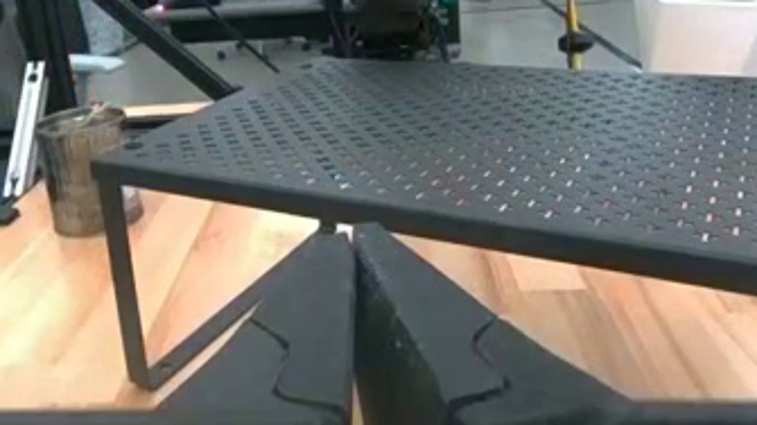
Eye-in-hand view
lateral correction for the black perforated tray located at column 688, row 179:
13.9 centimeters to the right
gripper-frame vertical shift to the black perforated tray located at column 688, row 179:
5.6 centimeters down
